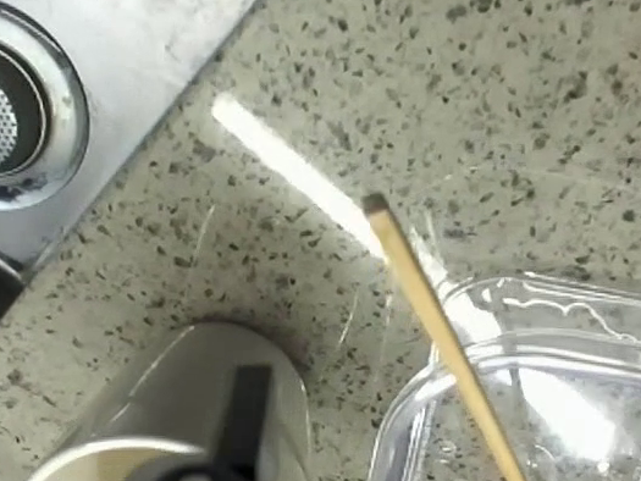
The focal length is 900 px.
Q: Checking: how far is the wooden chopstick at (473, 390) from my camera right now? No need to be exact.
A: It's about 9 inches away.
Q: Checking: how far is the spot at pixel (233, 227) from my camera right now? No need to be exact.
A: It's about 12 inches away.
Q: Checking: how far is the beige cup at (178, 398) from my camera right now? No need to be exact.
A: It's about 11 inches away.
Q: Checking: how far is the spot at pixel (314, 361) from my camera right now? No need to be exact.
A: It's about 13 inches away.
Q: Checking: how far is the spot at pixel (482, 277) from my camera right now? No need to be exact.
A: It's about 12 inches away.
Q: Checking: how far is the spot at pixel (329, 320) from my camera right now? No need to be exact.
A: It's about 13 inches away.
